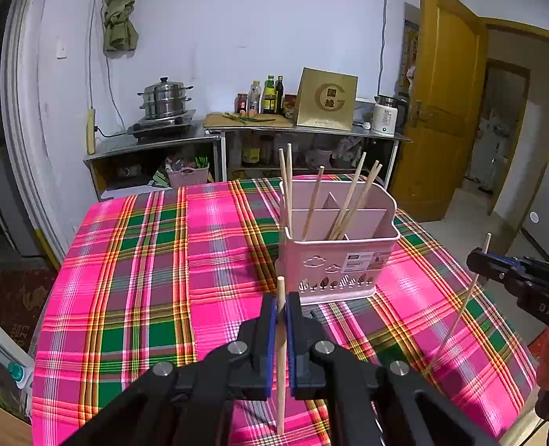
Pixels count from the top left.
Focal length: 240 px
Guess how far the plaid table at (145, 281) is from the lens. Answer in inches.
Around 13.0 inches.
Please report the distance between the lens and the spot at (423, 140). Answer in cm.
Looks like 136.2 centimeters.
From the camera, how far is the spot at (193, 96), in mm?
That's 1328 millimeters.
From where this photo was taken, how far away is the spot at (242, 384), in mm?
It's roughly 64 millimeters from the lens.
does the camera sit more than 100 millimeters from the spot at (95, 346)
Yes
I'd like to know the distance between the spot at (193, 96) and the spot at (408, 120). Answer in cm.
~136.0 centimeters
